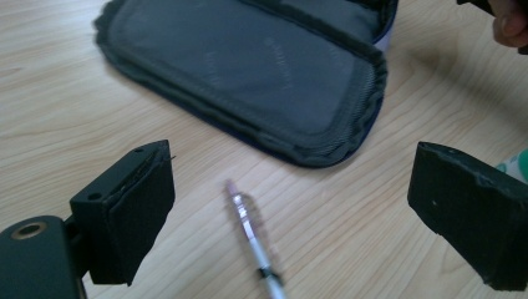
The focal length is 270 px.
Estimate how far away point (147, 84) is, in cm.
19.9
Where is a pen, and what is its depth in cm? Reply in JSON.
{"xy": [252, 239], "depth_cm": 15.4}
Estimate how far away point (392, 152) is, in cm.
20.7
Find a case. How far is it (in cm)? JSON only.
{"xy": [249, 75], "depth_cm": 19.6}
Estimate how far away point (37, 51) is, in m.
0.21
